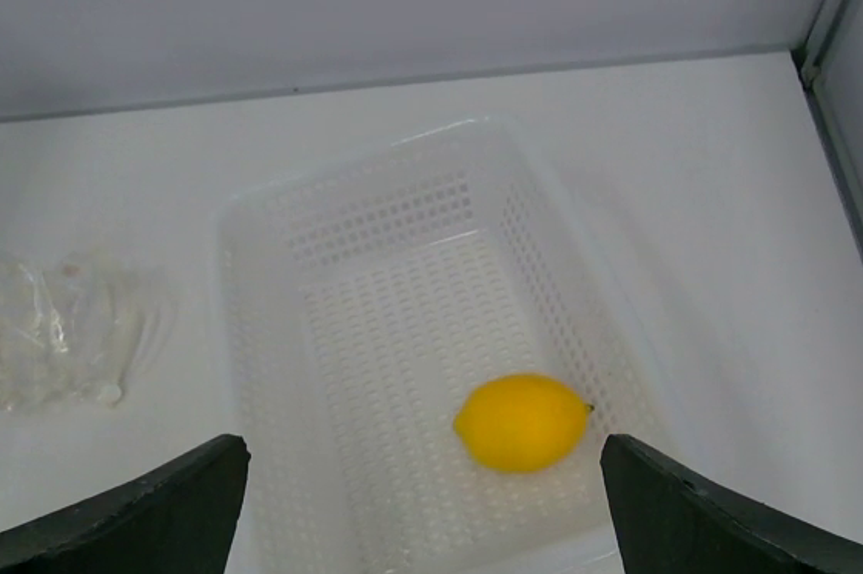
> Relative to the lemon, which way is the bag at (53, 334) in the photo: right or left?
left
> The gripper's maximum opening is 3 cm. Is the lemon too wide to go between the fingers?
Yes.
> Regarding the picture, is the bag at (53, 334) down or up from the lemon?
up
